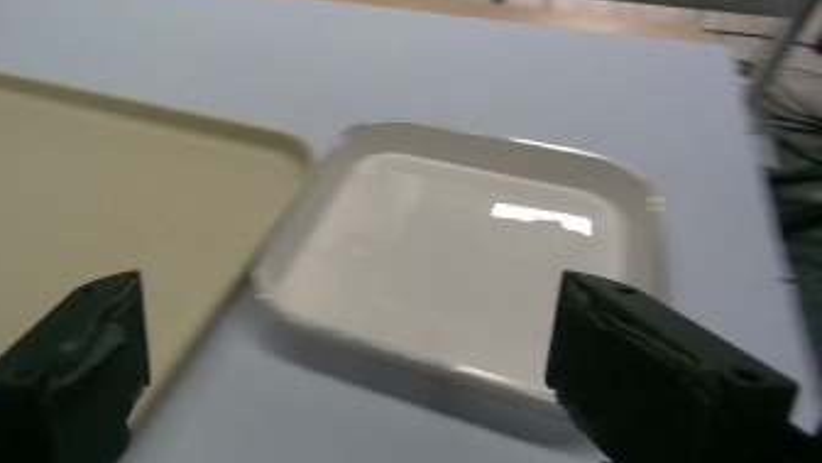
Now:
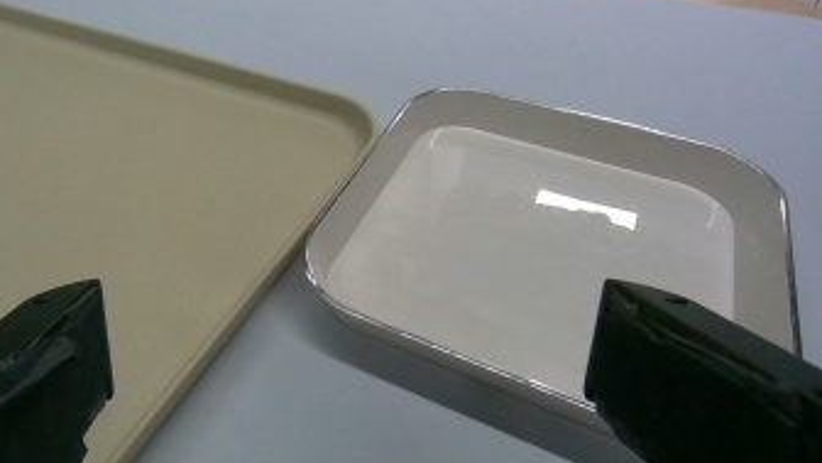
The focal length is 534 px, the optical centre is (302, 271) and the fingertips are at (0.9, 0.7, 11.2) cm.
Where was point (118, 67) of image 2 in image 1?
[78, 117]
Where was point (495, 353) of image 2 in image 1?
[445, 352]
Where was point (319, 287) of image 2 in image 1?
[271, 302]
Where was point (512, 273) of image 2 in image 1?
[442, 277]
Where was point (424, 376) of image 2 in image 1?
[379, 375]
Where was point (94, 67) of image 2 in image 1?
[56, 118]
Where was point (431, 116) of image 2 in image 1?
[365, 145]
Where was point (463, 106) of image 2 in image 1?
[393, 135]
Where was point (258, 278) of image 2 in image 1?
[215, 297]
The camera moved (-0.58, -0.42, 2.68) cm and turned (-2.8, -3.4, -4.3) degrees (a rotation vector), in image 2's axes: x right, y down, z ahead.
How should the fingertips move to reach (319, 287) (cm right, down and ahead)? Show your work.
In image 1: (271, 302)
Lens distortion: small
Corrected for the turn = (271, 302) rotated by (2.8, 3.4, 4.3) degrees = (301, 275)
Disparity in x = 301 − 319 = -18 px
Pixels from centre = 301 − 302 = -1 px
Depth = (focal length × move right − pixels from centre × move ahead) ÷ disparity = (534 × (-0.58) − (-1) × 2.68) ÷ (-18) = (-309.72 − (-2.68)) ÷ (-18) = -307.04 ÷ (-18) = 17.1 cm
Right of the camera = (x − centre x) × depth ÷ focal length = (319 − 302) × 17.1 ÷ 534 = 0.5 cm
Down from the camera = (y − centre y) × depth ÷ focal length = (287 − 271) × 17.1 ÷ 534 = 0.5 cm
Offset = (right, down, depth) − fingertips = (0.5, 0.5, 17.1) − (0.9, 0.7, 11.2) = (-0.4, -0.2, 5.9) cm
Would the fingertips close on that exact spot? no
